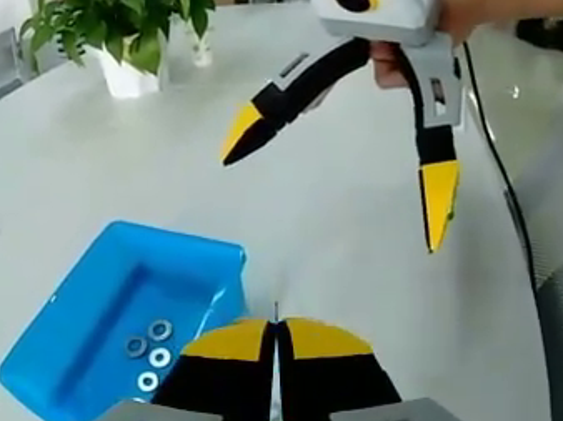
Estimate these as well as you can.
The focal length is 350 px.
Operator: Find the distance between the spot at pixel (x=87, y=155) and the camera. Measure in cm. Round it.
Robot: About 46 cm.
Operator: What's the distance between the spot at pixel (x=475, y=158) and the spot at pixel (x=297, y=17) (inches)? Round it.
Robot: About 40 in.
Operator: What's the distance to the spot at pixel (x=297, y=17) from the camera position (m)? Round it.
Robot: About 1.17 m.
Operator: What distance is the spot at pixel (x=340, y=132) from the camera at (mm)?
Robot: About 465 mm.
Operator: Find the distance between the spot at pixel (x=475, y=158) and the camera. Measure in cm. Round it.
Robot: About 40 cm.
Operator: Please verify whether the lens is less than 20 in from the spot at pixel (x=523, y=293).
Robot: Yes.
